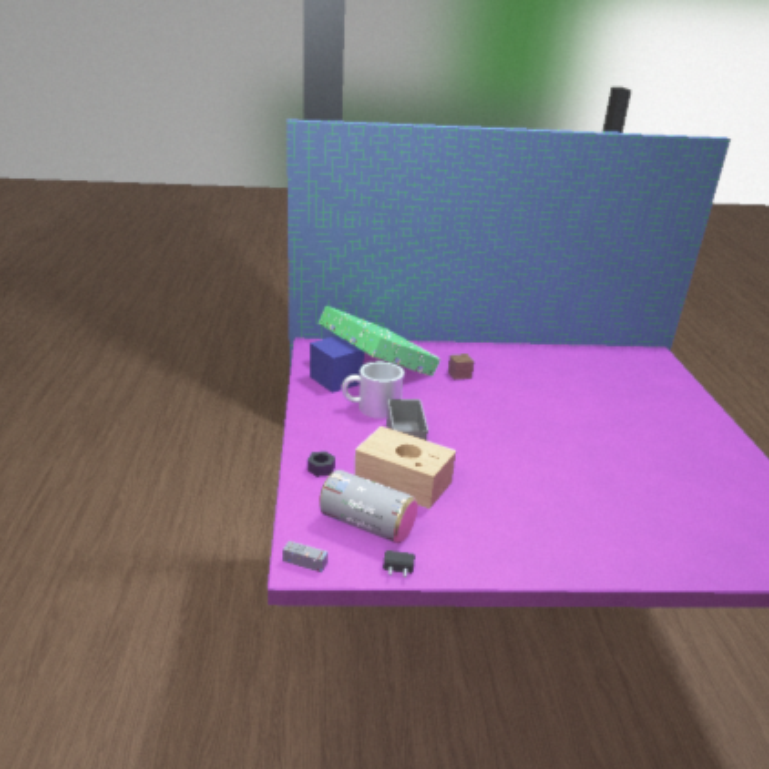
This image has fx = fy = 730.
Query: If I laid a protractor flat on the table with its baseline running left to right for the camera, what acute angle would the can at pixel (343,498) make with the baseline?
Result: 28 degrees.
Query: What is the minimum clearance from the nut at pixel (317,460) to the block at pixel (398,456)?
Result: 0.037 metres.
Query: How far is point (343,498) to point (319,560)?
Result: 0.097 metres.
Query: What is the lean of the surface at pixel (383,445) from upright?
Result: 90 degrees.
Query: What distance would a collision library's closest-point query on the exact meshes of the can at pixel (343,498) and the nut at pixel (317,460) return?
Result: 0.064 metres.
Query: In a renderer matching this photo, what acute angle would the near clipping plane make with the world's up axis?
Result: 27 degrees.
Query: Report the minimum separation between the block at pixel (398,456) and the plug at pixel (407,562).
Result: 0.119 metres.
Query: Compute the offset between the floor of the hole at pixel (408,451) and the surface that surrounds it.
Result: 0.022 metres.
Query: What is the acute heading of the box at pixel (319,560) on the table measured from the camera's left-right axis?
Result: 19 degrees.
